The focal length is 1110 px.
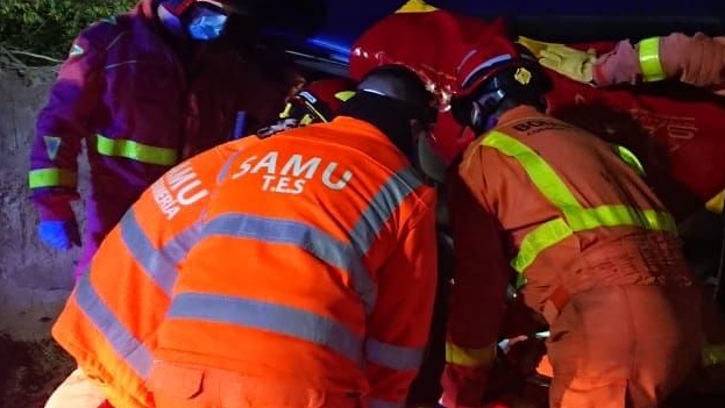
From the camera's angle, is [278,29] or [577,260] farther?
[278,29]

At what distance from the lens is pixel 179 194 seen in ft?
8.87

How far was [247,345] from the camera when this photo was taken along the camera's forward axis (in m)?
2.29

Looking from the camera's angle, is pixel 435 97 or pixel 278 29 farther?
pixel 278 29

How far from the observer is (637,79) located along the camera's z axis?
10.8ft

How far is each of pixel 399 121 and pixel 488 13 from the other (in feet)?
4.23

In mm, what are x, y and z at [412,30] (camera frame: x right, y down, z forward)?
(157, -533, 3446)

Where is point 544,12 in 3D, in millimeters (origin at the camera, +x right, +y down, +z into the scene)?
(645, -681, 3927)

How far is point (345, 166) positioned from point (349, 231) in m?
0.17

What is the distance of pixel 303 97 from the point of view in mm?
3048

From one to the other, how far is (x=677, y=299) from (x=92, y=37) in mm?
2223

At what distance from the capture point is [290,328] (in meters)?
2.30

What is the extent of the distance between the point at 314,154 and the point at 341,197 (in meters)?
0.14

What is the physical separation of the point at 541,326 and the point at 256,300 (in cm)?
124

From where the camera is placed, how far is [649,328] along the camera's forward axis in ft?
8.41

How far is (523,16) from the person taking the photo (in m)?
3.84

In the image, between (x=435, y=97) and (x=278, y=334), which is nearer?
(x=278, y=334)

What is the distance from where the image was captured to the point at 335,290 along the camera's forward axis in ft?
7.70

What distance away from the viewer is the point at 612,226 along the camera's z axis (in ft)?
8.67

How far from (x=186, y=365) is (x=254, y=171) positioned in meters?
0.46

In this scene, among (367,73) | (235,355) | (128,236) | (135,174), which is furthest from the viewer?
(135,174)

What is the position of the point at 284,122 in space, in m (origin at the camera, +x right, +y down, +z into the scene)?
(-0.20, -0.22, 3.01)

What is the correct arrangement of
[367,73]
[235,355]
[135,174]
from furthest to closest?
[135,174] → [367,73] → [235,355]
